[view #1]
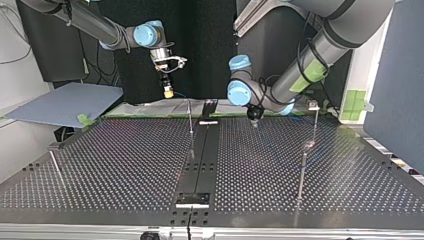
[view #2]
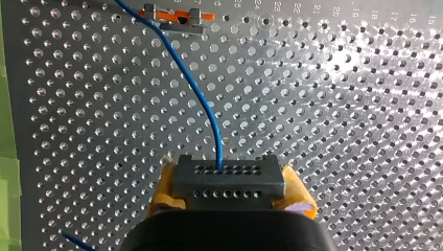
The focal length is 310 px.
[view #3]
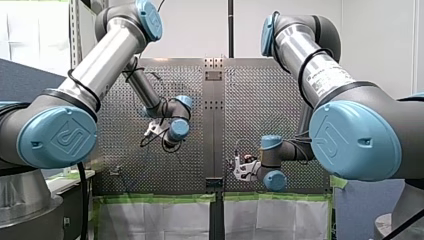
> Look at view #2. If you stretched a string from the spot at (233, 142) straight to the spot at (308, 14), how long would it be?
~15.6 cm
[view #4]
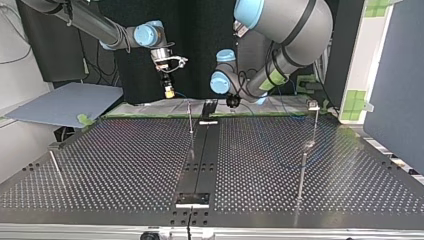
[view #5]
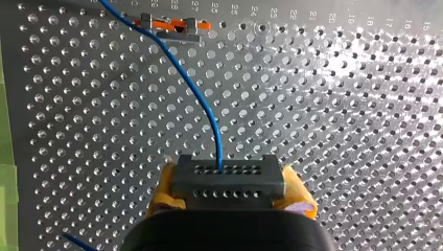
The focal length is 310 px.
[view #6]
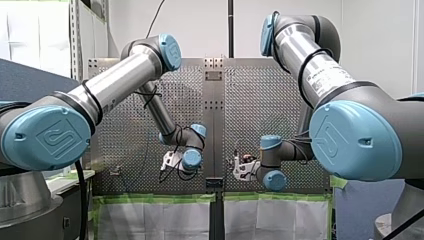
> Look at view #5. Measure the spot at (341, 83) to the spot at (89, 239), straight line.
About 34.8 cm.
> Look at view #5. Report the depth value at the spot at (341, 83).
I'd estimate 34.2 cm.
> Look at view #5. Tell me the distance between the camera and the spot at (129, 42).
Estimated at 32.3 cm.
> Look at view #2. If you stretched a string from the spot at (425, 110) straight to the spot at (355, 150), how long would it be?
That's roughly 8.8 cm.
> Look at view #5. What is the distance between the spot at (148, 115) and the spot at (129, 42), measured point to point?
Approximately 7.8 cm.
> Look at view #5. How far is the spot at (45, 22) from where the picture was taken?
Its depth is about 31.6 cm.
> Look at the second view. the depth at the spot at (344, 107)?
About 34.8 cm.
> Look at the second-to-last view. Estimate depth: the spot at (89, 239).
38.7 cm.
